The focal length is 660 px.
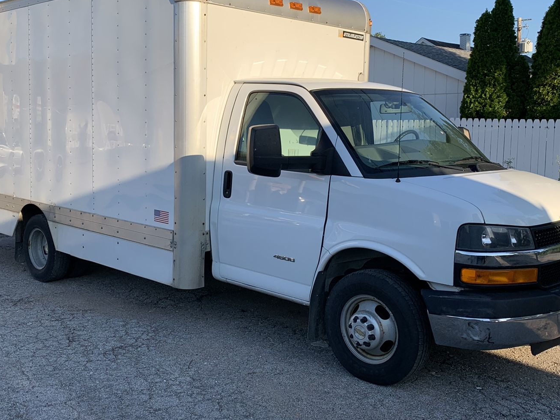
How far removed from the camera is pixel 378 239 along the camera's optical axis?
14.8ft

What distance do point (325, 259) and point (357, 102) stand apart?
1.31 metres

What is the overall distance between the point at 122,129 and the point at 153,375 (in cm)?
233

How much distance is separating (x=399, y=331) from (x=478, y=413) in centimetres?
70

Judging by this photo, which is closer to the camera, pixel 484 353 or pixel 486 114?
pixel 484 353

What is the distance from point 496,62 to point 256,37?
37.8 feet

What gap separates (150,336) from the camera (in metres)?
5.76

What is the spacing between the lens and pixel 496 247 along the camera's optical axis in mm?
4102

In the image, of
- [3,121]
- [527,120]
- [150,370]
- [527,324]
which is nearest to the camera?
[527,324]

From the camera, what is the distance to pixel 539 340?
422 cm

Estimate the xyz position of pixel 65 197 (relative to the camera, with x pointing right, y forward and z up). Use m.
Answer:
(-2.24, 6.85, 0.14)

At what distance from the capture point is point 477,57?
16.0 metres

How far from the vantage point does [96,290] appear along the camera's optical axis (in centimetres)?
726

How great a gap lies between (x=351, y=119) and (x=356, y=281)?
1.26 meters

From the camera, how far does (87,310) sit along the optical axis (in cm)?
650

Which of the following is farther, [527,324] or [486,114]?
[486,114]

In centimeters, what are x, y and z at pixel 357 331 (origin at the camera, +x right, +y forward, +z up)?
(54, 471, -85)

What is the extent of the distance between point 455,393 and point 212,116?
285 centimetres

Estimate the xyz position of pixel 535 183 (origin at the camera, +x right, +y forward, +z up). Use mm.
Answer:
(1819, 4791, 190)

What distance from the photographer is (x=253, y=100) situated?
5.46 m

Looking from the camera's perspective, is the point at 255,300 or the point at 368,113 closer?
the point at 368,113

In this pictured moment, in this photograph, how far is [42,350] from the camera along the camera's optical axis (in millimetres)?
5353

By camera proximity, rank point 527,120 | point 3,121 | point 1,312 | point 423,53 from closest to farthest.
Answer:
point 1,312
point 3,121
point 527,120
point 423,53
